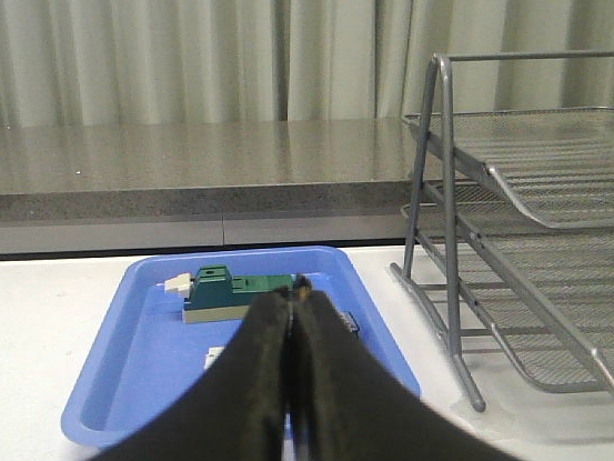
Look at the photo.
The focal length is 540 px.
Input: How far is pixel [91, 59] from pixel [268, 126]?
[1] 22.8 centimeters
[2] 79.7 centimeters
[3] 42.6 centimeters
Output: [3] 42.6 centimeters
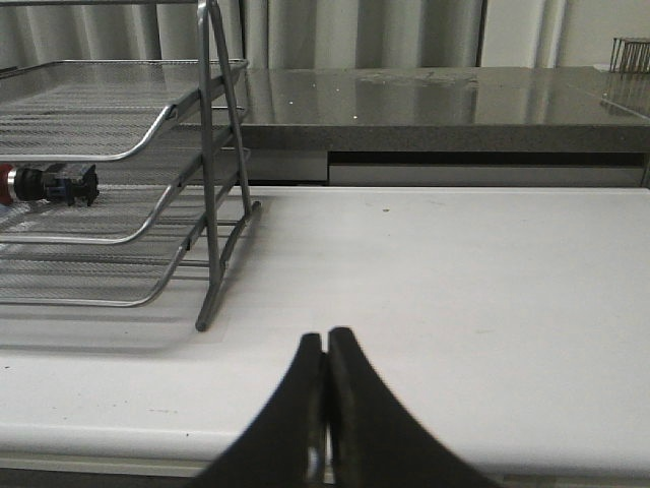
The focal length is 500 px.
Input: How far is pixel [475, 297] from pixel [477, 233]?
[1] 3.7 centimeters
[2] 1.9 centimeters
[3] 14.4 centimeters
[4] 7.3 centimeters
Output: [3] 14.4 centimeters
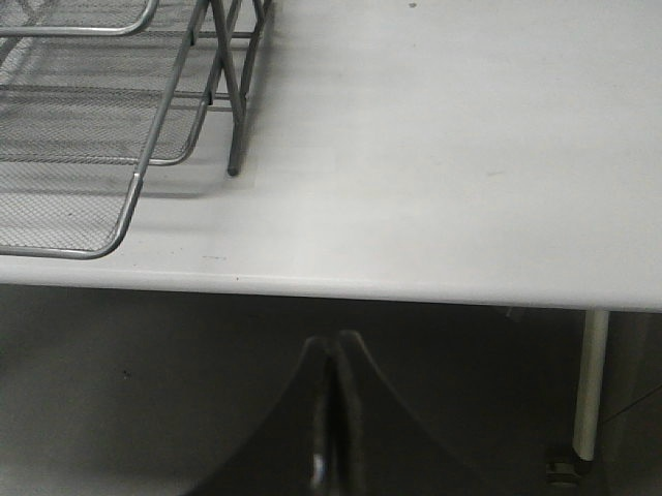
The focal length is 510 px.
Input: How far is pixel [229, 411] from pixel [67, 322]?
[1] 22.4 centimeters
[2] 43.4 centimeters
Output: [2] 43.4 centimeters
